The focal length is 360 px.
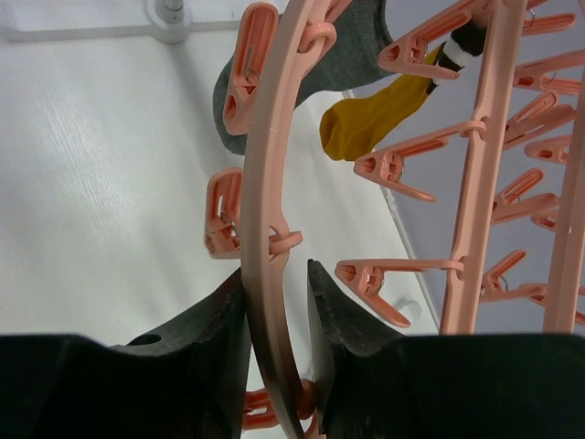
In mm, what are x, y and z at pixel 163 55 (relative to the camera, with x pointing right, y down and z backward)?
(-169, -215, -463)

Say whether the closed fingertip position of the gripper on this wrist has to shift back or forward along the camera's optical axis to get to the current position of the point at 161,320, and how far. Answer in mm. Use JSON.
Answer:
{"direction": "forward", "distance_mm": 277}

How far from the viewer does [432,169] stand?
0.547 meters

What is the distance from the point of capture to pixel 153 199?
0.437m

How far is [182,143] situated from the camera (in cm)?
46.2

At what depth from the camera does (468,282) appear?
153 millimetres

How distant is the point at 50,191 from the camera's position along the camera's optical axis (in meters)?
0.387

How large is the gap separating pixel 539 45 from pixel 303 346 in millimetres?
462

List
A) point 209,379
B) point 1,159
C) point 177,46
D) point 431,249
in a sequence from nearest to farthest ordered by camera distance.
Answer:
point 209,379, point 1,159, point 177,46, point 431,249

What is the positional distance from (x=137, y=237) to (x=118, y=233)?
2.1 centimetres

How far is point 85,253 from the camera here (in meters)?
0.396

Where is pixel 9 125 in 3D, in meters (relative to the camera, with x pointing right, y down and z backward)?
(-0.300, -0.101, -0.376)

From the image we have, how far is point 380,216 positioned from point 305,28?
1.732ft

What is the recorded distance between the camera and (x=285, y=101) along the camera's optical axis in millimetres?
108

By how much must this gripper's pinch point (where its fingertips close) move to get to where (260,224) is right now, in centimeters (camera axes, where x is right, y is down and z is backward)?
(-0.5, -1.8, 4.1)

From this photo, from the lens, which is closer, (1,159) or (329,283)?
(329,283)

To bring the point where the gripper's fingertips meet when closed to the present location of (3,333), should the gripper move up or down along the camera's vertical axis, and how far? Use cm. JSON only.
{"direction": "down", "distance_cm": 9.1}

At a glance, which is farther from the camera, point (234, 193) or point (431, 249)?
point (431, 249)

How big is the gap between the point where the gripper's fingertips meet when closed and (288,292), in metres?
0.371

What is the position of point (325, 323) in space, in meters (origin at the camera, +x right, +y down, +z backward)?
(0.007, 0.024, -0.084)

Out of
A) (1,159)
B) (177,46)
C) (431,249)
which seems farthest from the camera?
(431,249)

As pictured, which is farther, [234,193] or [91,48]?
[91,48]

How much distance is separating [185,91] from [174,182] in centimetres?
12.4

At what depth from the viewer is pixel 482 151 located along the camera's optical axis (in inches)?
5.86

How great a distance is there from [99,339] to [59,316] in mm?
47

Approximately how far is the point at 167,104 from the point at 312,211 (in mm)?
248

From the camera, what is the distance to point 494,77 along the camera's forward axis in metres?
0.147
